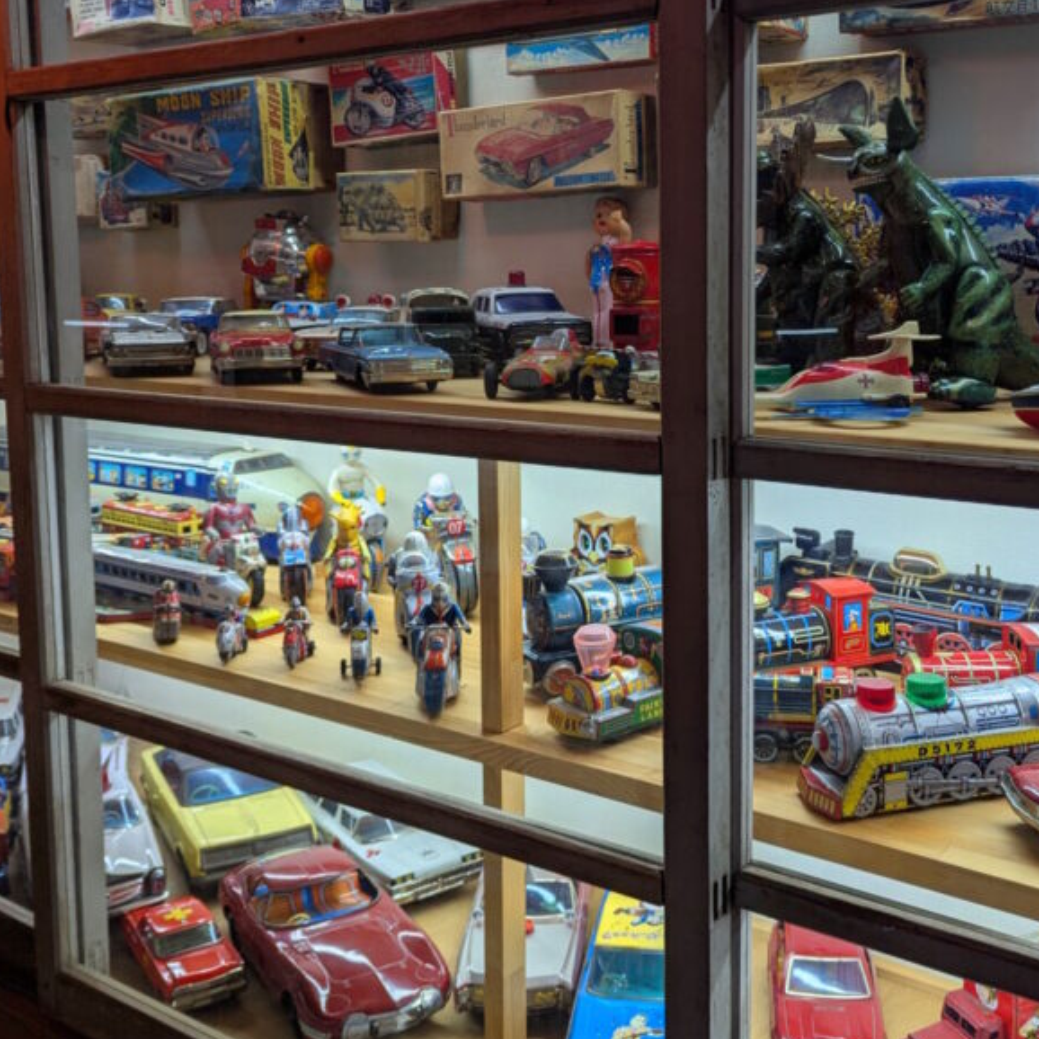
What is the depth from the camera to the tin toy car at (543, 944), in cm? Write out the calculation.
Edges: (530, 868), (530, 1016)
Actual span across the line of sight ≈ 17.0 cm
Span in the image = 1016 - 868 = 148 px
Focal length ≈ 1280 px
Depth = focal length × actual span / span in the image = 1280 × 17.0 / 148 = 147.0 cm
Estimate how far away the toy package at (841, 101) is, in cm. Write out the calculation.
Edges: (756, 114), (926, 95)
Actual span across the line of sight ≈ 18.2 cm
Span in the image = √((926 - 756)² + (114 - 95)²) = 171 px
Depth = focal length × actual span / span in the image = 1280 × 18.2 / 171 = 136.2 cm
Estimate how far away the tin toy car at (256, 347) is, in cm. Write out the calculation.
Edges: (209, 351), (301, 351)
Actual span across the line of sight ≈ 10.3 cm
Span in the image = 301 - 209 = 92 px
Depth = focal length × actual span / span in the image = 1280 × 10.3 / 92 = 143.3 cm
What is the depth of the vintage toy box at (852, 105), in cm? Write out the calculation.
Edges: (756, 113), (927, 94)
Actual span across the line of sight ≈ 18.2 cm
Span in the image = √((927 - 756)² + (113 - 94)²) = 172 px
Depth = focal length × actual span / span in the image = 1280 × 18.2 / 172 = 135.4 cm
